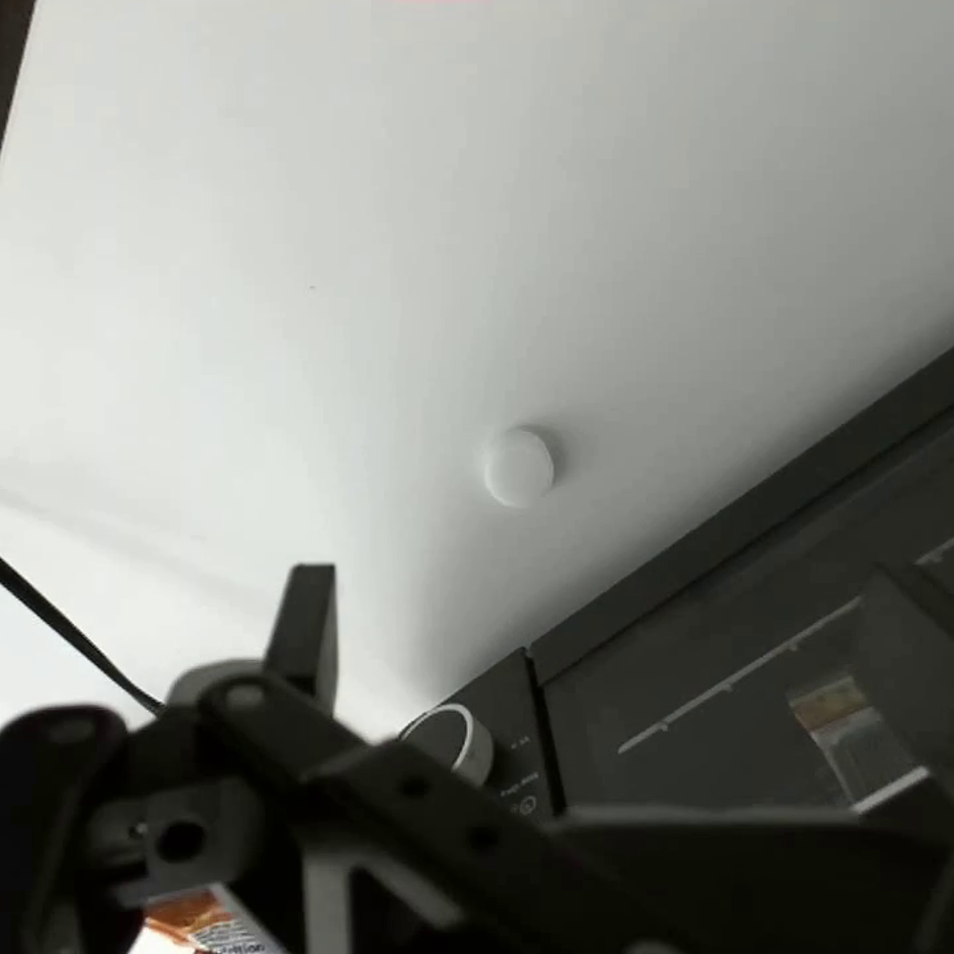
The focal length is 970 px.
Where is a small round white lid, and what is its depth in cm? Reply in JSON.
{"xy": [520, 467], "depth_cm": 36.6}
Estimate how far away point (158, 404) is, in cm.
37.8
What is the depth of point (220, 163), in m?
0.341
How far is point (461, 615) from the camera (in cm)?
40.0
